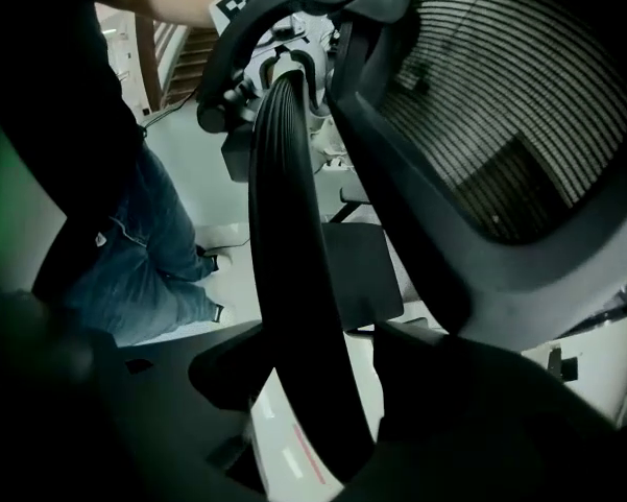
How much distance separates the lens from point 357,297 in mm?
683

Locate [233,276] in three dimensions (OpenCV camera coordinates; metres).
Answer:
(-0.559, 0.176, 1.033)

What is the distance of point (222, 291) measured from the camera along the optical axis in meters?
0.98

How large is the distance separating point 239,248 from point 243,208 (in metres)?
0.31

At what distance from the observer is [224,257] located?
3.388 feet

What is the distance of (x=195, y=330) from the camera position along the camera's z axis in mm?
873

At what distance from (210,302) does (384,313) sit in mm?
987

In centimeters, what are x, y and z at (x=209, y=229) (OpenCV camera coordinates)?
(-79.4, -16.2, 107.8)

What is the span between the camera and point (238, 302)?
3.237ft

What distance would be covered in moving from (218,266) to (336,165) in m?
1.35

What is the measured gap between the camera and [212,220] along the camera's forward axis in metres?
1.07

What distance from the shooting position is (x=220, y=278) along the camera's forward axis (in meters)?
1.01

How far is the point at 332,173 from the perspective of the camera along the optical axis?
142.9cm

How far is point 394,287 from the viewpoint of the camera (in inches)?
29.54

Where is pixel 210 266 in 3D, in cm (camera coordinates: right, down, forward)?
(-68.4, 10.6, 94.6)
